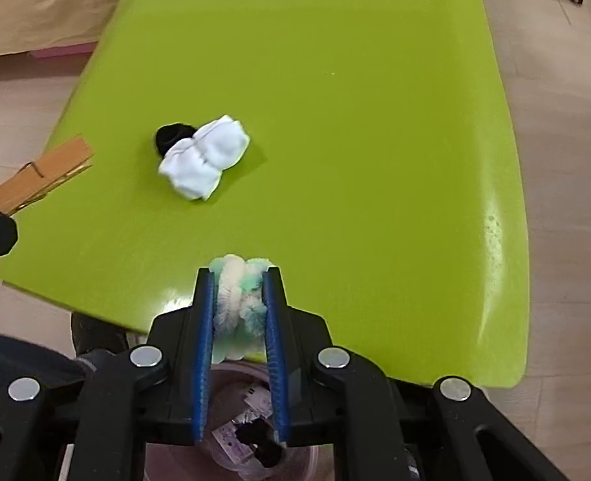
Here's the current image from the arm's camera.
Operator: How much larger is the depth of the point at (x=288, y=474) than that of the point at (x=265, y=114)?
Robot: approximately 17.1 cm
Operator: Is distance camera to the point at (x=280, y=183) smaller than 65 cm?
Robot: yes
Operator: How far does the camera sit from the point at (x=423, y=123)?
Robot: approximately 31.6 cm
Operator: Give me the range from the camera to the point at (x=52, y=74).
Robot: approximately 93.7 cm
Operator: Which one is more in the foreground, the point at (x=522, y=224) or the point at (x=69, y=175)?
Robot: the point at (x=69, y=175)
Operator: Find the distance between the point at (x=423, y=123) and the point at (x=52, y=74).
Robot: approximately 109.7 cm
